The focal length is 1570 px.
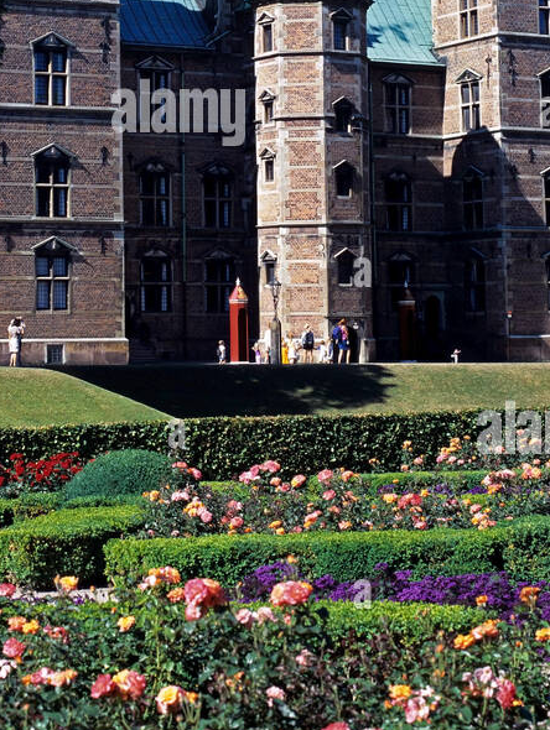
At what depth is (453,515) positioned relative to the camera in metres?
17.9

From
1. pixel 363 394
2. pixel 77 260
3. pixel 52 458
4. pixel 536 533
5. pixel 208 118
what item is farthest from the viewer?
pixel 208 118

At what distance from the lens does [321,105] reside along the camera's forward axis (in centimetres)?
5271

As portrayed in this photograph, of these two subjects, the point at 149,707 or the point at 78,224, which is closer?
the point at 149,707

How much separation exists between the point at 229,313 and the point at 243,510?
37.8 meters

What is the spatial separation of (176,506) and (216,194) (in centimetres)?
4024

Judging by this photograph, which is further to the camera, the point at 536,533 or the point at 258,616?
the point at 536,533

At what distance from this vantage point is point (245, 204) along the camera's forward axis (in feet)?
187

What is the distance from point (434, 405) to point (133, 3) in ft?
94.1

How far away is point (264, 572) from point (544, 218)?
44.8 metres

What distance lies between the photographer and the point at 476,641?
36.3 feet

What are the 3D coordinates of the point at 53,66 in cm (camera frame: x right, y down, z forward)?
(-681, -919, 4769)

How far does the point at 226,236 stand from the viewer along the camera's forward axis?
56737mm

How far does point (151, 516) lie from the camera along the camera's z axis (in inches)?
668

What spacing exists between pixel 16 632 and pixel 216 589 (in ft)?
4.55

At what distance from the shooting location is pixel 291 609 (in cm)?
1147

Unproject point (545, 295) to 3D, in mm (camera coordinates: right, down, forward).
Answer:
(9756, -2562, 57637)

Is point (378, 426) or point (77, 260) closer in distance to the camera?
point (378, 426)

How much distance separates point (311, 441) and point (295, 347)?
83.9 ft

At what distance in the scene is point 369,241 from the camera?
5372 centimetres

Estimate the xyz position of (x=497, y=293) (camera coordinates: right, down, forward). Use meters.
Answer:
(8.01, -2.60, 57.49)

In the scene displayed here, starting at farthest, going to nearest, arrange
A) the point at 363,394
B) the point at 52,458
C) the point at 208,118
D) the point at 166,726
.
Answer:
the point at 208,118 → the point at 363,394 → the point at 52,458 → the point at 166,726

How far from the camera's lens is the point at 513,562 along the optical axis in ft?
51.1
